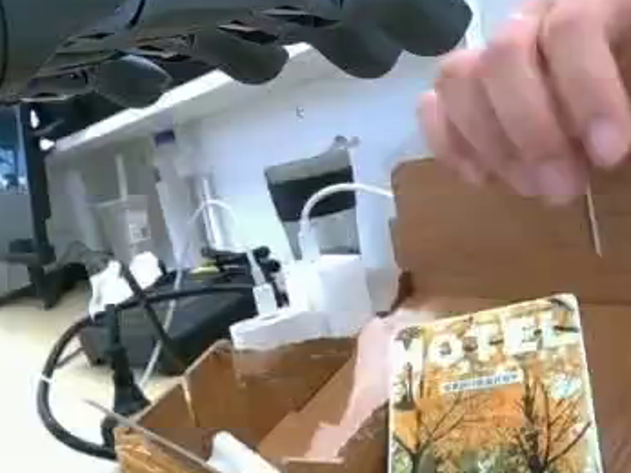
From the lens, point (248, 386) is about 30 cm away.
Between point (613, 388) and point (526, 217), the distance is 7 cm.
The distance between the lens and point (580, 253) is 26 cm.
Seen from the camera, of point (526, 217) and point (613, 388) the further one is point (526, 217).
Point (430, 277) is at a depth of 31 cm.
